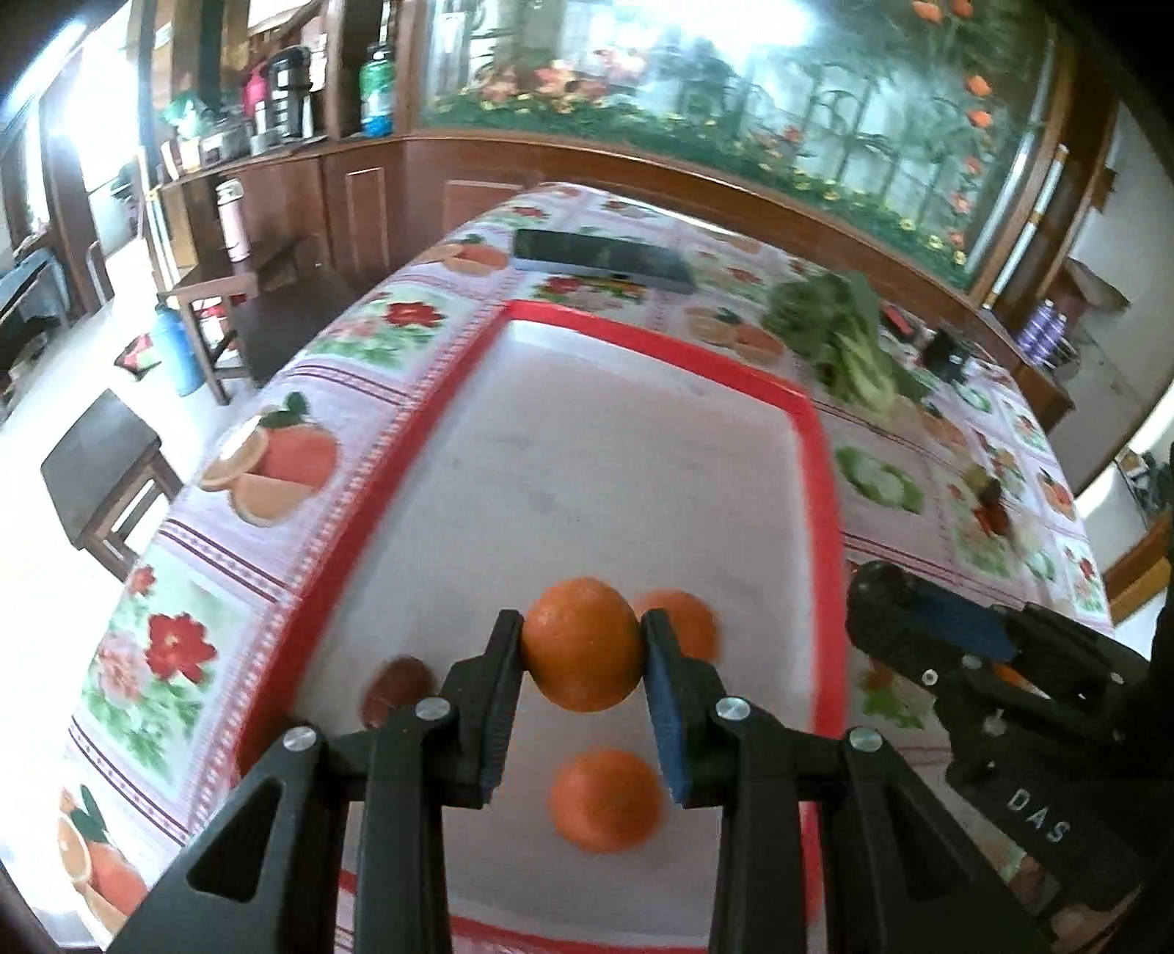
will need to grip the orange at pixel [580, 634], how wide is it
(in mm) 29 mm
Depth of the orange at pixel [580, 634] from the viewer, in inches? 4.0 in
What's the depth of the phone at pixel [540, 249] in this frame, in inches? 13.6 in
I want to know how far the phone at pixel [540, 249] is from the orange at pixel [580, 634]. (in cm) 35.1 cm
